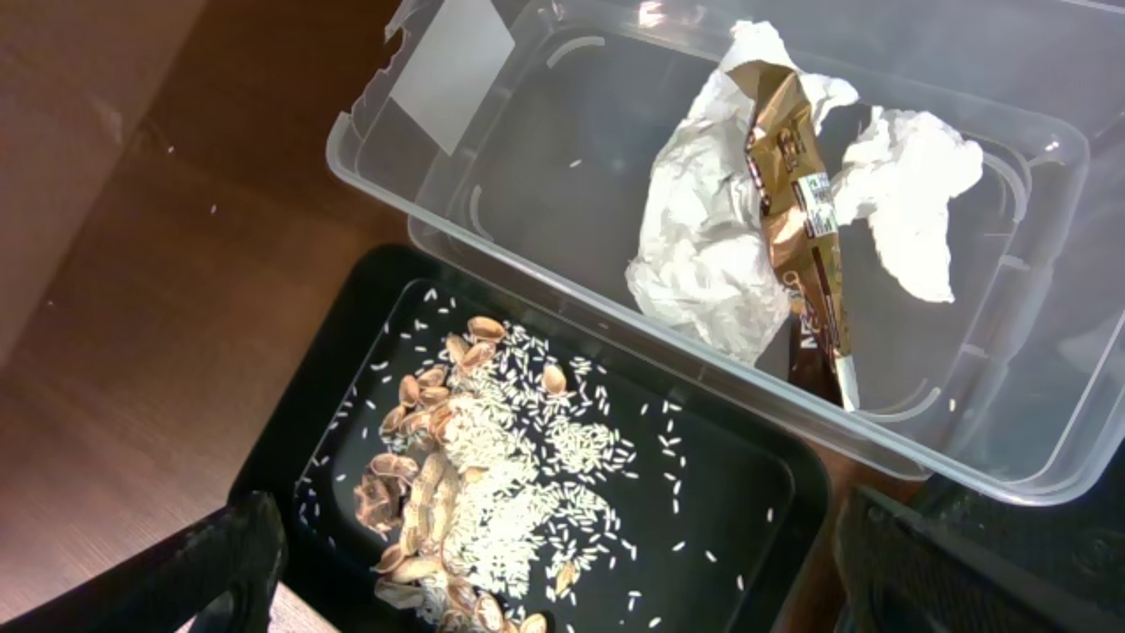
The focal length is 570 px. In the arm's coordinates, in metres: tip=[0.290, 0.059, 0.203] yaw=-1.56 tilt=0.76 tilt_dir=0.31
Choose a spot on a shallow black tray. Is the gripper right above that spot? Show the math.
Shallow black tray: pixel (756, 480)
Where the gripper would land: (671, 488)
Gap right in the picture ≈ 0.042 m
Gap up in the picture ≈ 0.004 m
Picture right, in the arm's axes = (cos(yaw), sin(yaw)) = (cos(-1.56), sin(-1.56)) = (0.011, -1.000)
Picture up, in the arm's axes = (-sin(yaw), cos(yaw)) = (1.000, 0.011)
Move = gap right × picture right + gap up × picture up = 0.042 × (0.011, -1.000) + 0.004 × (1.000, 0.011) = (0.004, -0.042) m
New position = tip + move = (0.290, 0.059) + (0.004, -0.042) = (0.294, 0.017) m
Length of the move = √(0.004² + (-0.042)²) = 0.042 m
Lined up (within 0.02 m)? 0.042 ≥ 0.02, so no
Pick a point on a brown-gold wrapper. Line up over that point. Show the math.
Brown-gold wrapper: pixel (783, 155)
Where the gripper would land: (671, 488)
Gap right in the picture ≈ 0.063 m
Gap up in the picture ≈ 0.153 m
Picture right, in the arm's axes = (cos(yaw), sin(yaw)) = (cos(-1.56), sin(-1.56)) = (0.011, -1.000)
Picture up, in the arm's axes = (-sin(yaw), cos(yaw)) = (1.000, 0.011)
Move = gap right × picture right + gap up × picture up = 0.063 × (0.011, -1.000) + 0.153 × (1.000, 0.011) = (0.154, -0.061) m
New position = tip + move = (0.290, 0.059) + (0.154, -0.061) = (0.444, -0.002) m
Length of the move = √(0.154² + (-0.061)²) = 0.166 m
Lined up before the move (within 0.02 m)? 0.166 ≥ 0.02, so no
